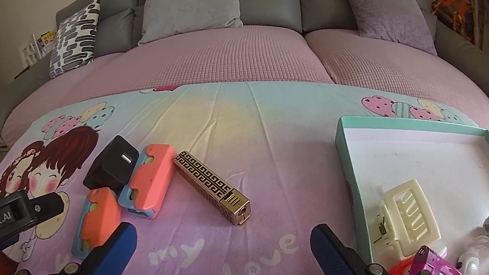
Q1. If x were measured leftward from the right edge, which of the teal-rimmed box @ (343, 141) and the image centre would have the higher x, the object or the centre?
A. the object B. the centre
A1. B.

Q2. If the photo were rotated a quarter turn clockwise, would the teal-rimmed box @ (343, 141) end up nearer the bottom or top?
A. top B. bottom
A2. B.

